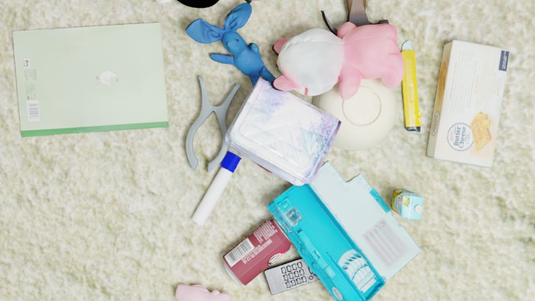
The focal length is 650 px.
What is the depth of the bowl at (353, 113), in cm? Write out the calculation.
Endpoints: (312, 103), (397, 103)
Actual span ~ 14.4 cm
Apparent span = 397 - 312 = 85 px
Distance from the camera = focal length * actual span / apparent span = 650 * 14.4 / 85 = 110.1 cm
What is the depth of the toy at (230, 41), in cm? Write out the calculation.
Endpoints: (243, 2), (268, 81)
Actual span ~ 13.9 cm
Apparent span = sqrt((268 - 243)**2 + (81 - 2)**2) = 83 px
Distance from the camera = focal length * actual span / apparent span = 650 * 13.9 / 83 = 108.9 cm
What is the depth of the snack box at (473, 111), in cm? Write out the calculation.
Endpoints: (477, 43), (457, 162)
Actual span ~ 21.0 cm
Apparent span = sqrt((477 - 457)**2 + (162 - 43)**2) = 121 px
Distance from the camera = focal length * actual span / apparent span = 650 * 21.0 / 121 = 112.8 cm
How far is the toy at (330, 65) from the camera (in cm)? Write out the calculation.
Endpoints: (277, 59), (403, 63)
Actual span ~ 20.6 cm
Apparent span = sqrt((403 - 277)**2 + (63 - 59)**2) = 126 px
Distance from the camera = focal length * actual span / apparent span = 650 * 20.6 / 126 = 106.3 cm
